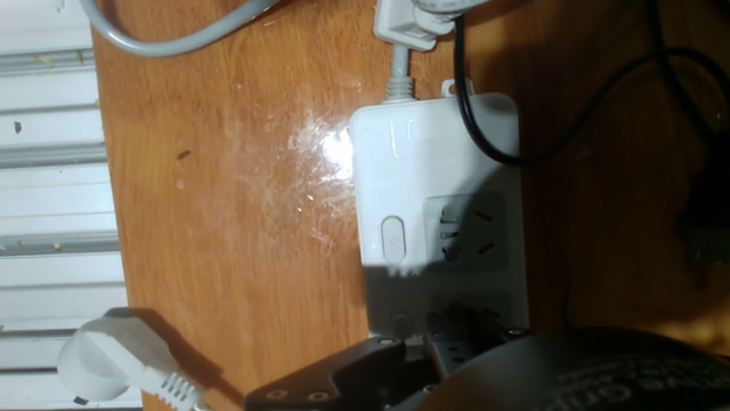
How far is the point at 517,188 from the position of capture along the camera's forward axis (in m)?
0.211

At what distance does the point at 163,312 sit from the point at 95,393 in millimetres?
46

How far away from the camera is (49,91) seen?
25.4 cm

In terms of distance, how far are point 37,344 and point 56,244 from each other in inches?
2.23

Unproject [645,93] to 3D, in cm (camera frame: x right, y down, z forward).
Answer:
(12.2, -5.1, 23.3)

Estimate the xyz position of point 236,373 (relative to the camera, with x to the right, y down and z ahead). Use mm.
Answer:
(-70, 85, 265)

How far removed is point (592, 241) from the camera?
24.3cm

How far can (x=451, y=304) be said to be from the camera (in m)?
0.220

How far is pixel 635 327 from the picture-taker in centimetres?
24.8

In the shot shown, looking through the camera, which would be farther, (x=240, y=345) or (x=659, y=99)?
(x=240, y=345)

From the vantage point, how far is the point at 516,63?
0.235 metres

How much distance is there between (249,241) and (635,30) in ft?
0.667

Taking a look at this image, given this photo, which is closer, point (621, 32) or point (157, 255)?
point (621, 32)

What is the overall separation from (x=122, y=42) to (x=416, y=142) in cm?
14.3

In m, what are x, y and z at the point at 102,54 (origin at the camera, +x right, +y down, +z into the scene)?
(-0.129, -0.073, 0.248)

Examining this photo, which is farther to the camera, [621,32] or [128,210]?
[128,210]

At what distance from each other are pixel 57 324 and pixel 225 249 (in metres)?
0.102

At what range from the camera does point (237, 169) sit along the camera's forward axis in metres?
0.250

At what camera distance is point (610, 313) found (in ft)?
0.812

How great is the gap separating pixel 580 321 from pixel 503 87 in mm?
117

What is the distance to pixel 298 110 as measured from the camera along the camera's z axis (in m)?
0.245
